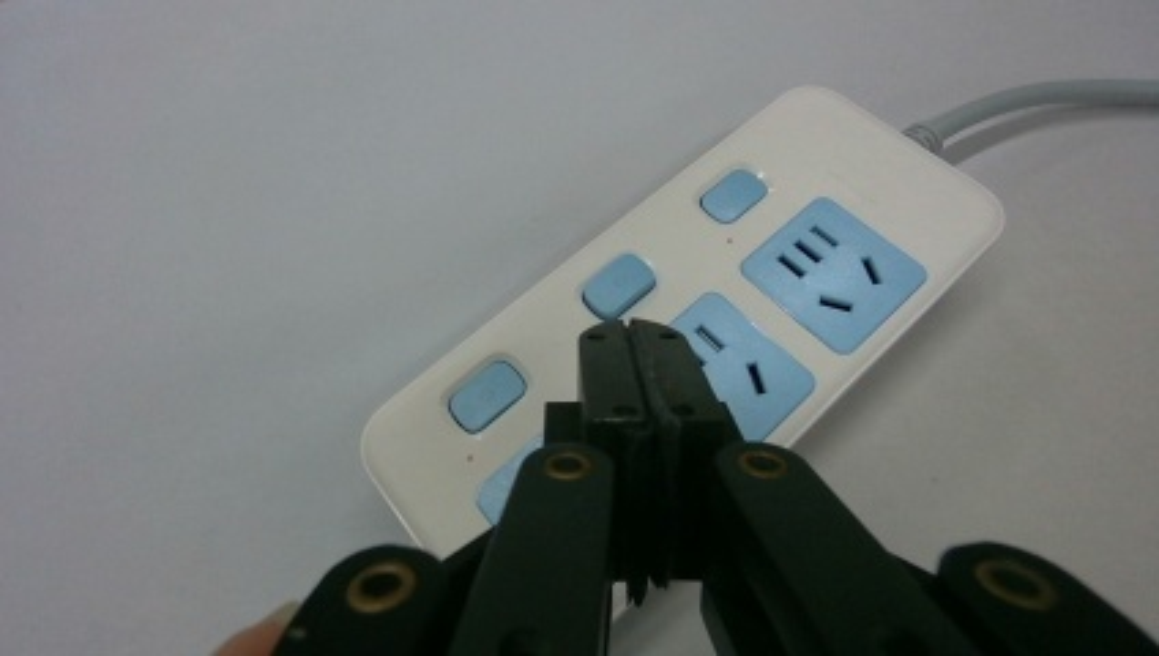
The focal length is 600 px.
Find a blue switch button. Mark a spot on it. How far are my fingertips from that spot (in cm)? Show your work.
Where the fingertips would meet: pixel (630, 367), depth ≈ 11.4 cm
Blue switch button: pixel (493, 389), depth ≈ 14.1 cm
Forward = object depth - fingertip depth = 14.1 - 11.4 = 2.7 cm
Right of the fingertips ≈ -3.0 cm
Down from the fingertips ≈ 0.7 cm
Straight-line distance = √(forward² + right² + down²) = √(2.7² + (-3.0)² + 0.7²) = 4.1 cm
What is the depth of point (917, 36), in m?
0.227
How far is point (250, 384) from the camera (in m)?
0.178
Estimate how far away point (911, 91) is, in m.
0.215
